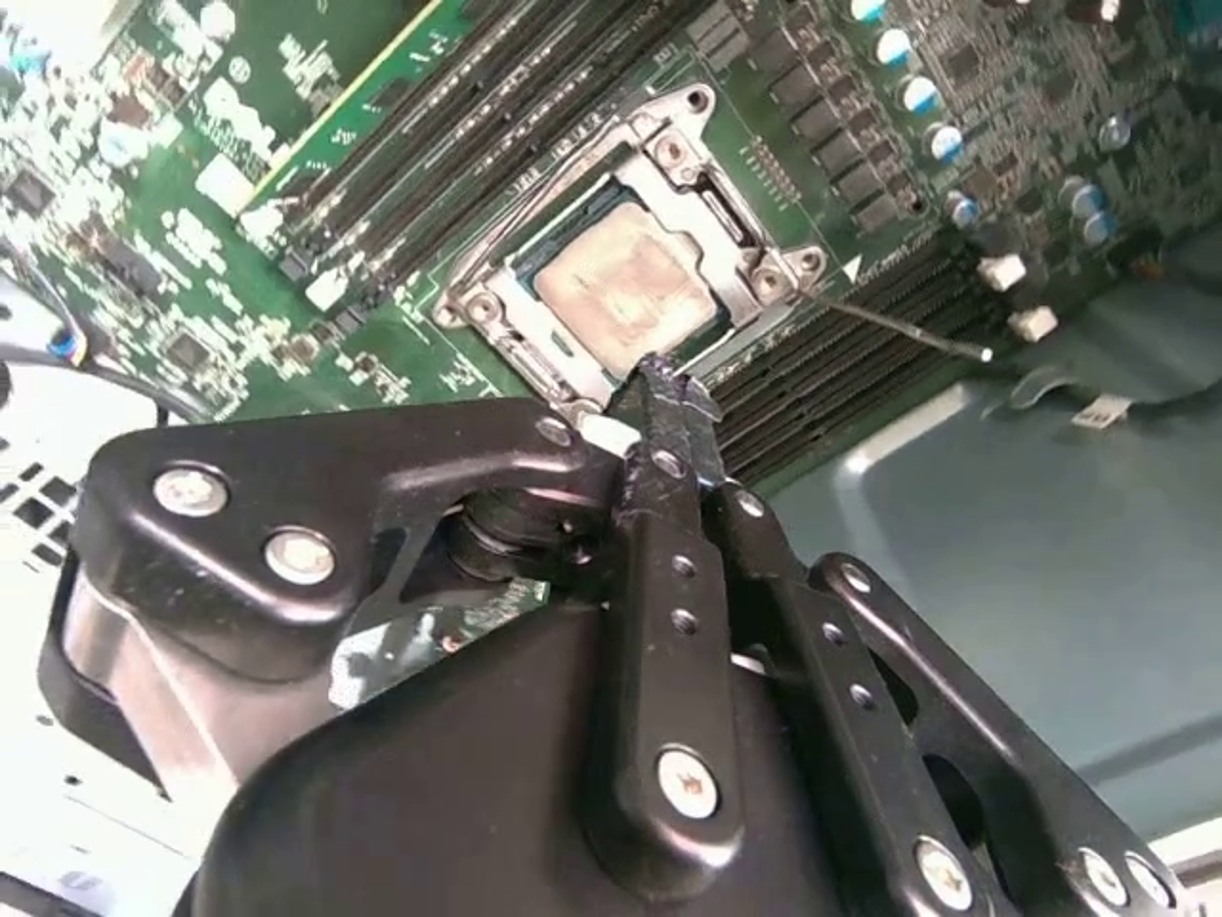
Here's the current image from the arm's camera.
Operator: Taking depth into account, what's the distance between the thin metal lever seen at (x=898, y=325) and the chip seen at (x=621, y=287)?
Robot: 8.4cm
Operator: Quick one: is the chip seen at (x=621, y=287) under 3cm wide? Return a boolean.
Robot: False
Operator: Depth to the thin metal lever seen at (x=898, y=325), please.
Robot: 22.5cm
